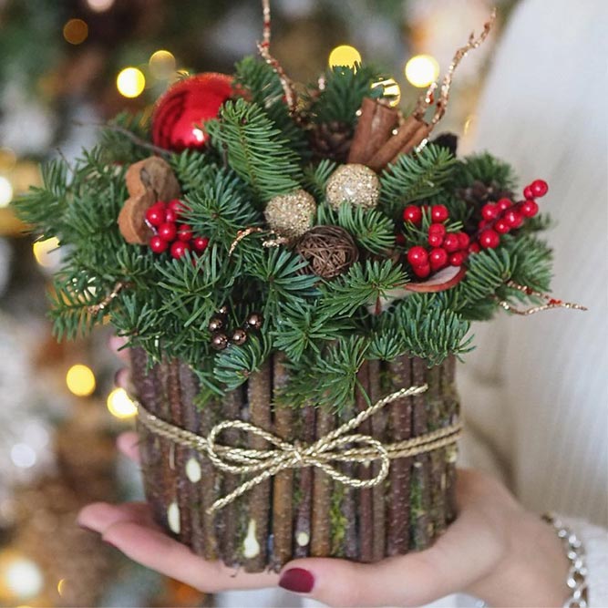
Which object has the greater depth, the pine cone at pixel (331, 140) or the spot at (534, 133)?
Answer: The spot at (534, 133)
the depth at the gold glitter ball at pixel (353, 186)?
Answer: 17.2 inches
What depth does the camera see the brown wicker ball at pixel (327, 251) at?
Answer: 16.3 inches
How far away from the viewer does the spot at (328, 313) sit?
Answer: 16.3 inches
